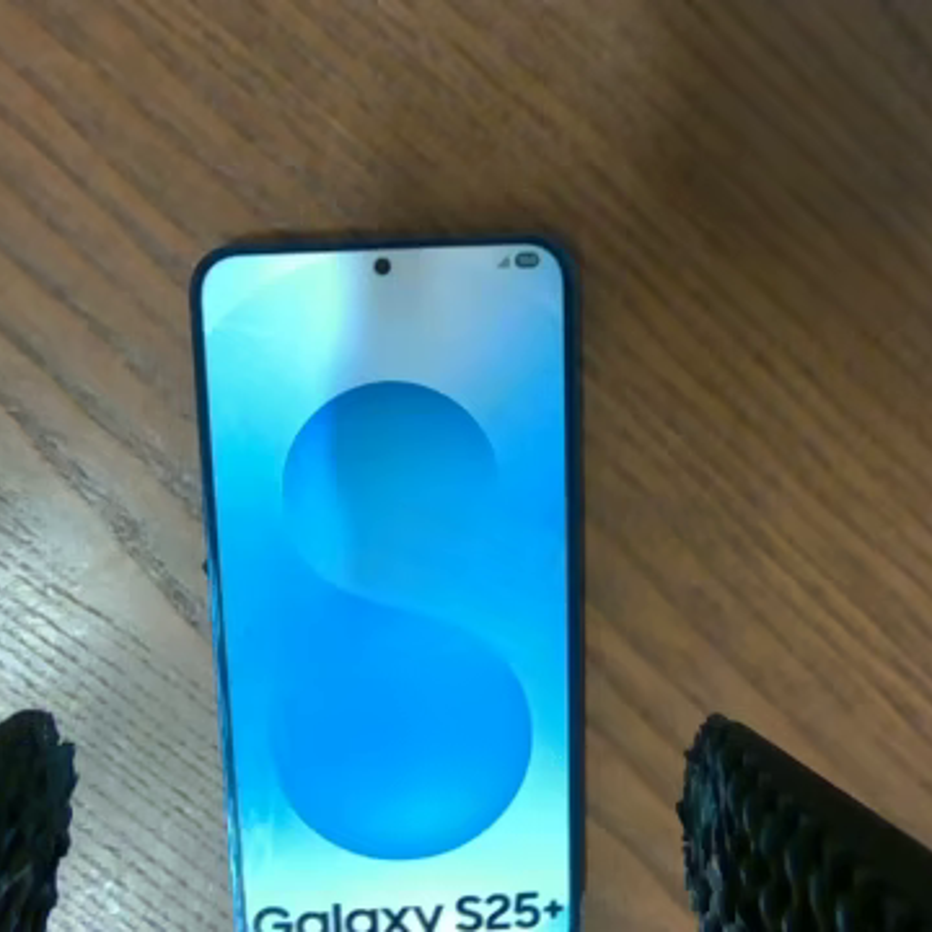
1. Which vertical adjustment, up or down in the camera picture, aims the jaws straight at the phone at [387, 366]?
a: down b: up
b
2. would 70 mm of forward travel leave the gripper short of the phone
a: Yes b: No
a
